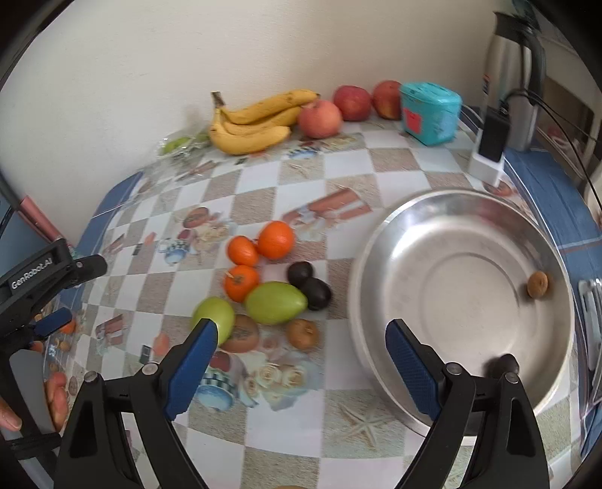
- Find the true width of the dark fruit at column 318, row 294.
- 0.8 inches.
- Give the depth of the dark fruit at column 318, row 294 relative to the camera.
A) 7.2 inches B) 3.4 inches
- A
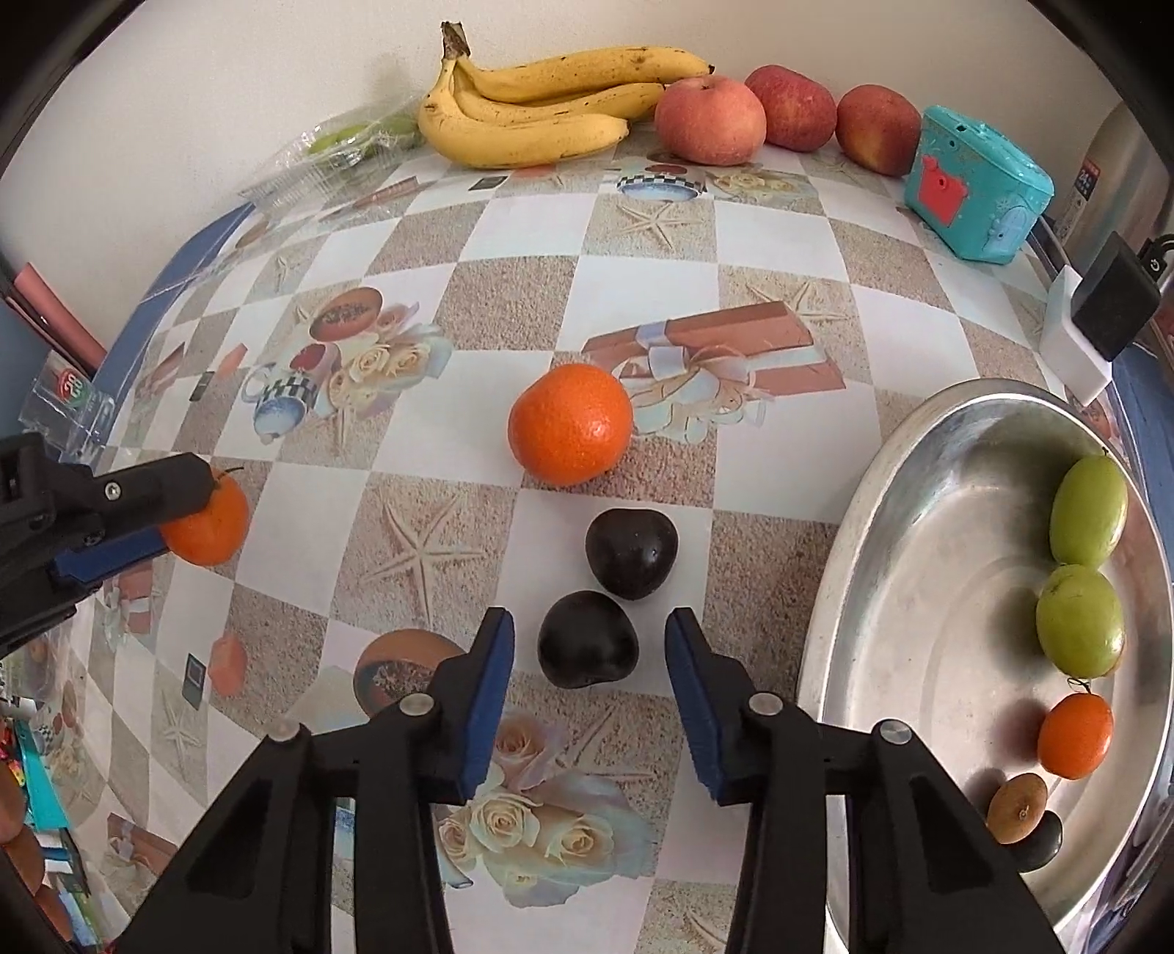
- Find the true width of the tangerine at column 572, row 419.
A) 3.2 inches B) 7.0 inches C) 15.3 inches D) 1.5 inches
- D
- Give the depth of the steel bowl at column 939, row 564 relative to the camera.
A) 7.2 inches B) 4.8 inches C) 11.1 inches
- B
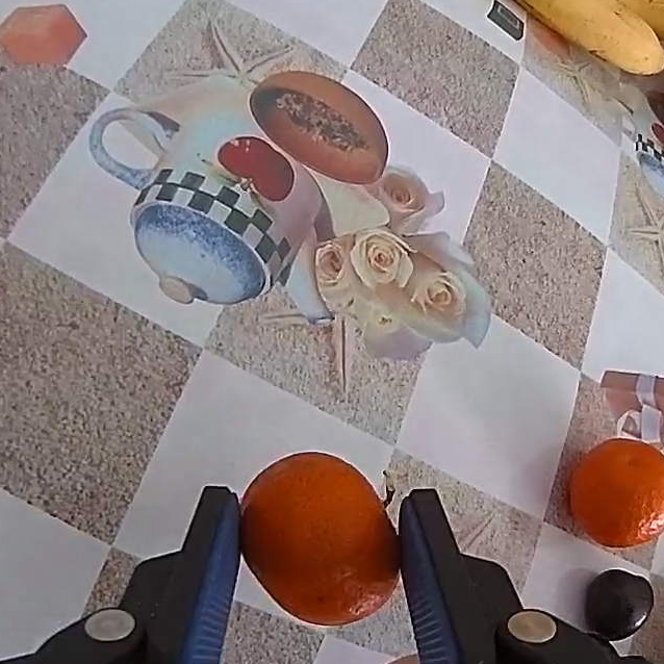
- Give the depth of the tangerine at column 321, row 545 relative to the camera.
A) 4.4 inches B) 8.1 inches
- A
